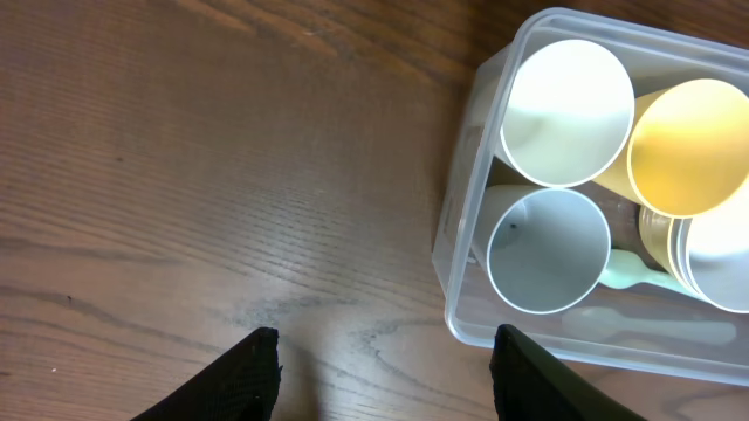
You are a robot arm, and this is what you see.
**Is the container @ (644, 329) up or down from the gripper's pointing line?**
down

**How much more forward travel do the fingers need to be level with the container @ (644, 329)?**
191 millimetres

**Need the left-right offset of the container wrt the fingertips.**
right 244 millimetres

